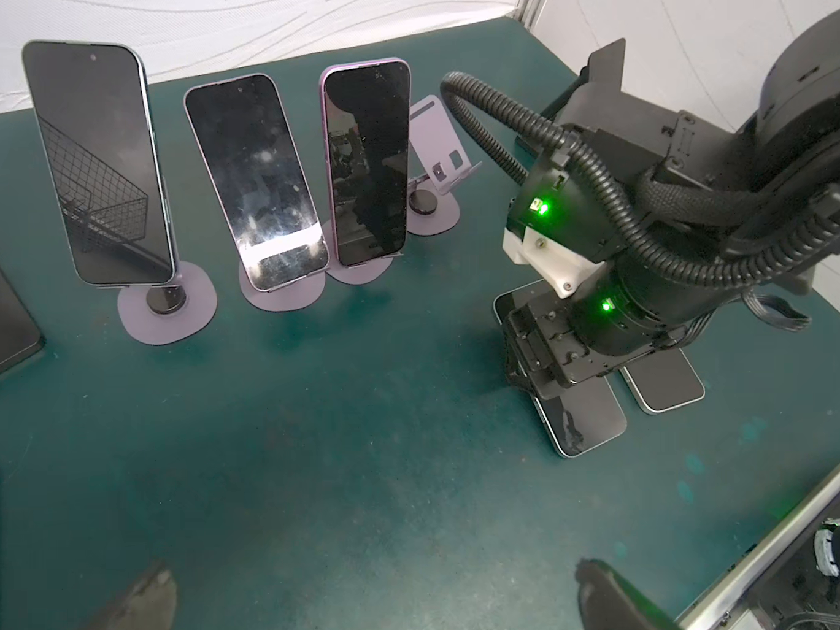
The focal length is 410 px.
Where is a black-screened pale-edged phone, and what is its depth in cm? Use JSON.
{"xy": [88, 85], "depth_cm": 26.9}
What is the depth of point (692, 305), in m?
0.216
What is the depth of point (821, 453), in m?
0.391
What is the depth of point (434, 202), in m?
0.473
